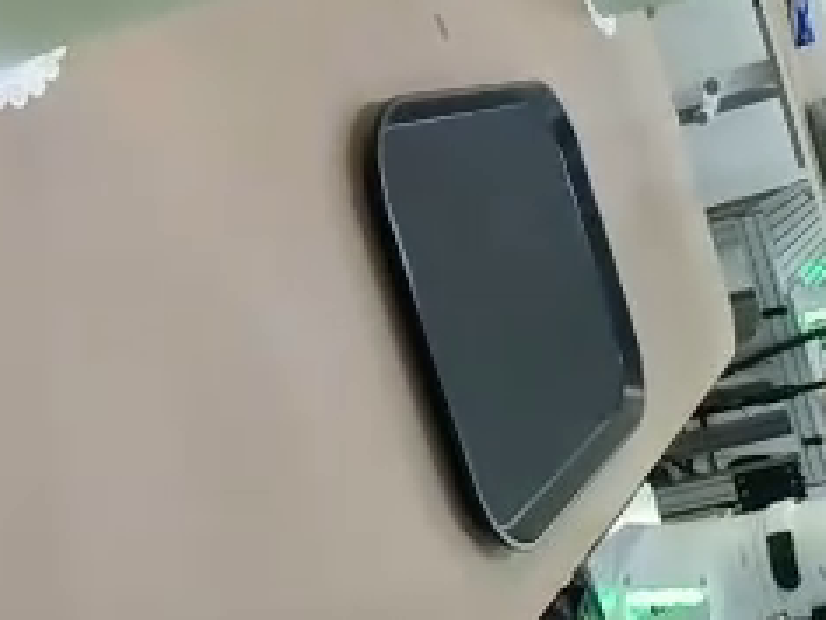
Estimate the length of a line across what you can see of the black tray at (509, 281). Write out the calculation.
Actual span ≈ 28.4 cm
Edges: (449, 94), (574, 492)
Span in pixels = √((574 - 449)² + (492 - 94)²) = 417 px
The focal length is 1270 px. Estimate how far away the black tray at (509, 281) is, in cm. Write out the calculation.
Distance = focal length · actual span / span in pixels = 1270 · 28.4 / 417 = 86.5 cm
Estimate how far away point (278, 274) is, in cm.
57.7
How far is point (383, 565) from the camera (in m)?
0.603
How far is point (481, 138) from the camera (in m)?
0.875
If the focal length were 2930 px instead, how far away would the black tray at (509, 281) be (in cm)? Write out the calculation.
Distance = focal length · actual span / span in pixels = 2930 · 28.4 / 417 = 199.5 cm
